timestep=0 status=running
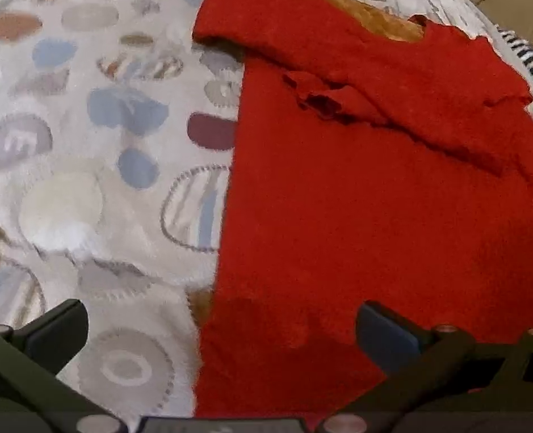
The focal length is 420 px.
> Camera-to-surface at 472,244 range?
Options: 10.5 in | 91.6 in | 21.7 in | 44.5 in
10.5 in
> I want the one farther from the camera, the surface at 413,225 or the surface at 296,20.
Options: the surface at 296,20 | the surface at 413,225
the surface at 296,20
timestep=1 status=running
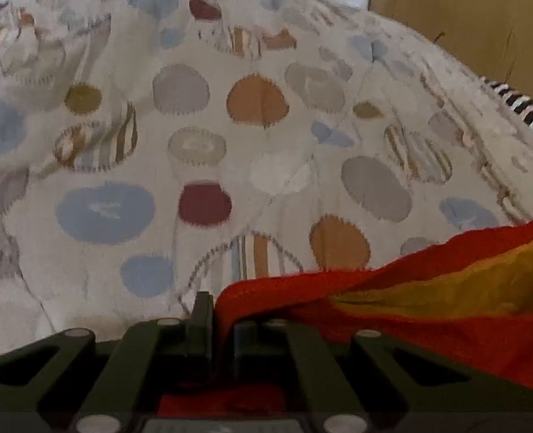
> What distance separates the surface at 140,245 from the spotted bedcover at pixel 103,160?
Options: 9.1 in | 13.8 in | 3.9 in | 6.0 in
3.9 in
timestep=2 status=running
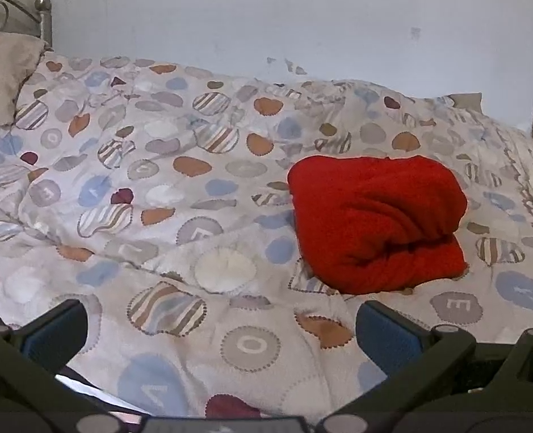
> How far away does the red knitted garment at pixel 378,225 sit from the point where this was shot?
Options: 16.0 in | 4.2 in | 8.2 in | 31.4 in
16.0 in
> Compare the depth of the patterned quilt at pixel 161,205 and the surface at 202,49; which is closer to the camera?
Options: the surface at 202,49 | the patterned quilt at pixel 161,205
the patterned quilt at pixel 161,205
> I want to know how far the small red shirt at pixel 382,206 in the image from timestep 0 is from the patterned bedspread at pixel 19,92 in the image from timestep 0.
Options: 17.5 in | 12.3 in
12.3 in
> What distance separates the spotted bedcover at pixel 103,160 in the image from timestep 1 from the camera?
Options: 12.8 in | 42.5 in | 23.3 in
12.8 in
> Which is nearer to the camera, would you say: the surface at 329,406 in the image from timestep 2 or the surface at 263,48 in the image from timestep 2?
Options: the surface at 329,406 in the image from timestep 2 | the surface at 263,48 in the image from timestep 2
the surface at 329,406 in the image from timestep 2
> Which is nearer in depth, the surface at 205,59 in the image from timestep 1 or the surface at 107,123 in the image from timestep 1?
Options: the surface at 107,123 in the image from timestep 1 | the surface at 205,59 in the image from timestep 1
the surface at 107,123 in the image from timestep 1
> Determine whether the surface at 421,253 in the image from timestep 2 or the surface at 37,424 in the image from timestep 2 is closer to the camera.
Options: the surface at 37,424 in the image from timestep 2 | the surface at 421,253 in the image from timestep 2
the surface at 37,424 in the image from timestep 2
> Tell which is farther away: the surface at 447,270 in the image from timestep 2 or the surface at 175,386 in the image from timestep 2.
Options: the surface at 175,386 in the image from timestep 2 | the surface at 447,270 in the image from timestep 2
the surface at 447,270 in the image from timestep 2
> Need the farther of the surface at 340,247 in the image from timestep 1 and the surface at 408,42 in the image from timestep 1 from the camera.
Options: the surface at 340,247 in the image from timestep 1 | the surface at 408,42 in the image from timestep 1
the surface at 408,42 in the image from timestep 1
